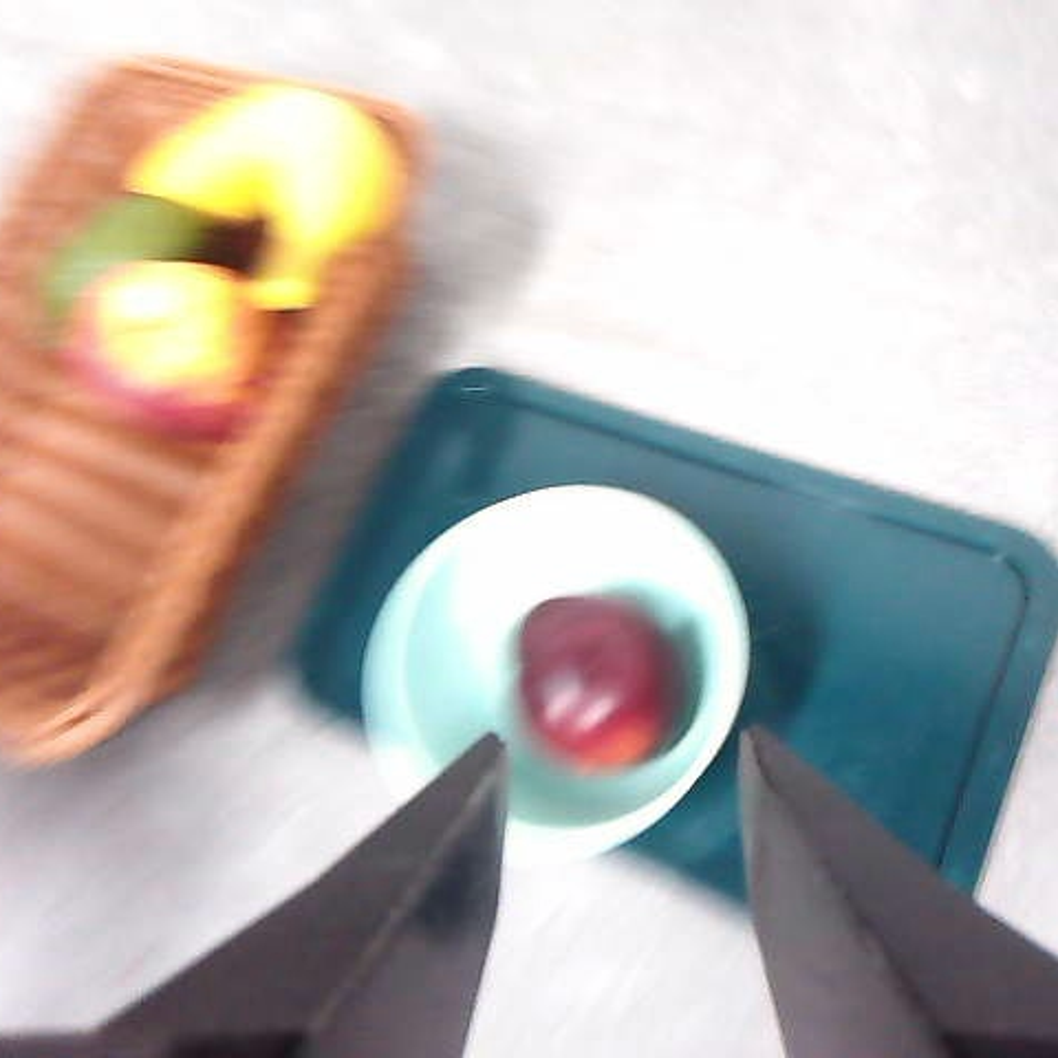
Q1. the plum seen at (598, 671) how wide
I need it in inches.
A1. I'd estimate 2.1 inches.

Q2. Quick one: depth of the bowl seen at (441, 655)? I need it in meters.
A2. The depth is 0.341 meters.

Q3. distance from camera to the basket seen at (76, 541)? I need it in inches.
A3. Roughly 17.1 inches.

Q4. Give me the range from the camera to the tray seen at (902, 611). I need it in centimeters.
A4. 35.5 centimeters.

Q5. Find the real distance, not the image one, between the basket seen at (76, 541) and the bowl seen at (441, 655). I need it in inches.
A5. I'd say 8.0 inches.

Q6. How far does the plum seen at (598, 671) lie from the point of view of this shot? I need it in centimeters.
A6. 31.1 centimeters.

